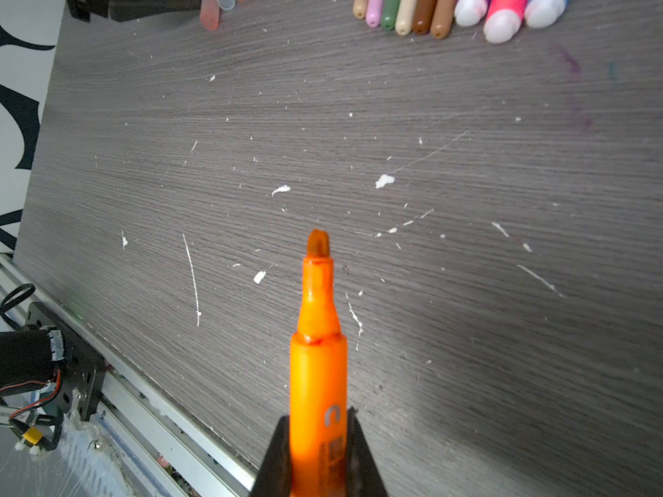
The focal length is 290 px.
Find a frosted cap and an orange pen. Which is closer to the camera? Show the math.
Frosted cap: pixel (501, 26), depth ≈ 13.9 cm
Orange pen: pixel (319, 342), depth ≈ 7.0 cm
Comparison: 7.0 < 13.9
Closer to the camera: orange pen
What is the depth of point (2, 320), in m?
0.44
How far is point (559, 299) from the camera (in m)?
0.13
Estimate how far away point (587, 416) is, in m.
0.12
